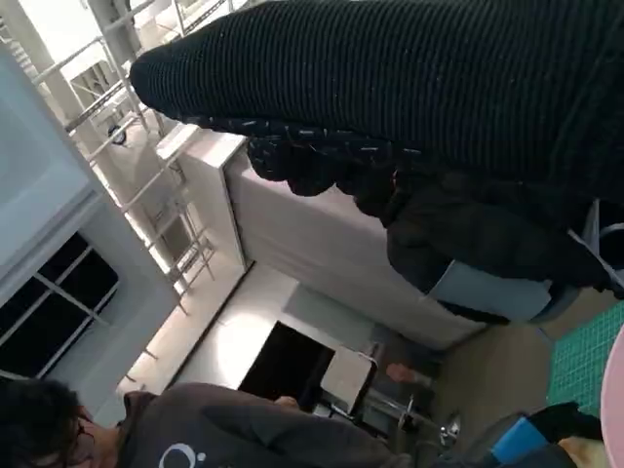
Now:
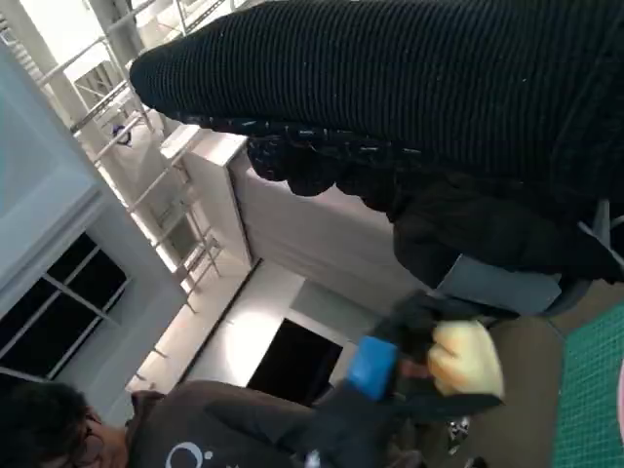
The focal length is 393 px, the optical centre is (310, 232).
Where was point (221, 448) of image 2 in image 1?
[214, 450]
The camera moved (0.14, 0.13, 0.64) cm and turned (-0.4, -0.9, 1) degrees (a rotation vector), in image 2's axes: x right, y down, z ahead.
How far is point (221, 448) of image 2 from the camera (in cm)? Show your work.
Same point in image 1: (214, 450)
Lens distortion: small
With the camera's turn undone = (214, 450) rotated by (0.4, 0.9, -1) degrees = (225, 447)
Shift in x = 225 − 221 = 4 px, too small to triangulate
Depth by eye ≈ 61.7 cm
